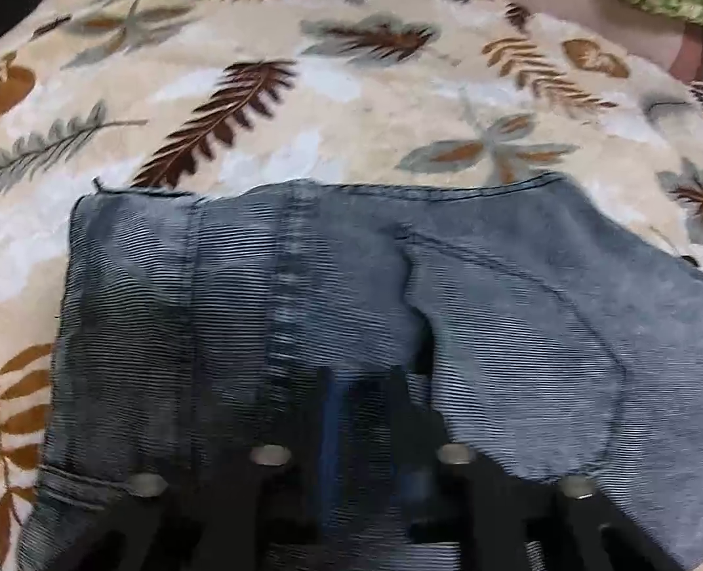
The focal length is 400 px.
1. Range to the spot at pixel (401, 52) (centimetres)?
about 33.6 cm
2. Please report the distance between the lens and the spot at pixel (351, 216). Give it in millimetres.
about 167 mm
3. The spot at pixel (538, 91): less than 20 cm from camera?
no
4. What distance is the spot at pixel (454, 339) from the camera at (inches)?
about 6.0 in
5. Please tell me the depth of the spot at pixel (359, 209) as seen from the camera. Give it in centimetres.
about 17.4 cm
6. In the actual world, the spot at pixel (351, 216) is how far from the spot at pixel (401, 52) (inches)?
about 10.2 in
